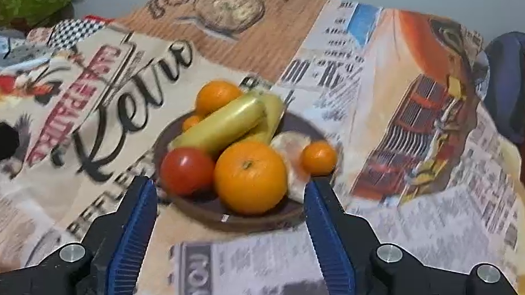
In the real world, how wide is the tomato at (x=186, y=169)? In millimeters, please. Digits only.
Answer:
49
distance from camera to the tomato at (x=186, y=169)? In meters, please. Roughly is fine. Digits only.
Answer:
0.31
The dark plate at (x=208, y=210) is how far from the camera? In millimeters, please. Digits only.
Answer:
309
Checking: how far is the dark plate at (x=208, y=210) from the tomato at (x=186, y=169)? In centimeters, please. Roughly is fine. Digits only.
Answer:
4
